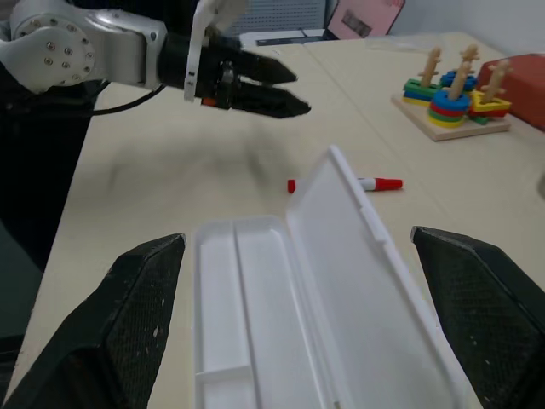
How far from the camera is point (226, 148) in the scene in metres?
0.419

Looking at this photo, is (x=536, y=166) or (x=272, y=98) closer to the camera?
(x=272, y=98)

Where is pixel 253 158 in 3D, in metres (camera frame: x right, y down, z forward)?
(-0.018, -0.056, 0.405)

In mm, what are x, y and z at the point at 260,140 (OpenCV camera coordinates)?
(-10, -83, 432)

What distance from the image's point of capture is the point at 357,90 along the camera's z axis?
0.543 meters

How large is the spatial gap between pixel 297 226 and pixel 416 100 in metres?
0.324

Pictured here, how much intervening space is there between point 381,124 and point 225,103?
10.37 inches

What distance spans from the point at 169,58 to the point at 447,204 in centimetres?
31.3

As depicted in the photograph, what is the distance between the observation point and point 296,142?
1.416ft

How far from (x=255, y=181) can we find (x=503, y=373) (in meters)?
0.321

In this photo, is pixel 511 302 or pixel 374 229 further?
pixel 374 229

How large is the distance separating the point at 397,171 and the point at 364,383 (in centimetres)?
26.7

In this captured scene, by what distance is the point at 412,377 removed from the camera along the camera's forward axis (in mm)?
163

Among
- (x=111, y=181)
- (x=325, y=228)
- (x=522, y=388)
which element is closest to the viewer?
(x=522, y=388)

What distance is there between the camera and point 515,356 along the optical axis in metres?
0.061

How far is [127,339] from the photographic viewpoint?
0.210ft

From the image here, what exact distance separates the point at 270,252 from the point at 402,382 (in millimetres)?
158

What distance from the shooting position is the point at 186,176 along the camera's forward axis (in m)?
0.380

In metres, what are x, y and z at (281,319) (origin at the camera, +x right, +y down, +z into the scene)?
(0.010, 0.088, 0.258)

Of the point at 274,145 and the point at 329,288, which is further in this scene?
the point at 274,145

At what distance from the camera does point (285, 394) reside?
221 millimetres

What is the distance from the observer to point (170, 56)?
11.29 inches

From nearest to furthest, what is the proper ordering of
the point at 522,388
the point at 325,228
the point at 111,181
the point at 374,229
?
1. the point at 522,388
2. the point at 374,229
3. the point at 325,228
4. the point at 111,181
